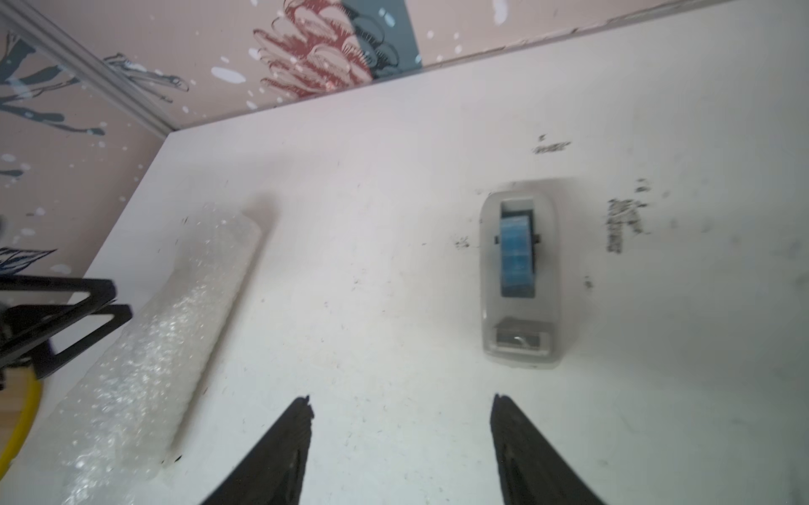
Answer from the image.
By how much should the gripper move forward to bring its tips level with the bubble wrap at (99,444)? A rough figure will do.
=> Around 90 millimetres to go.
Across and up/down, how far is the bubble wrap at (99,444) from where the TCP is pointing? A rough figure will do.
=> The offset is 274 millimetres left and 173 millimetres down.
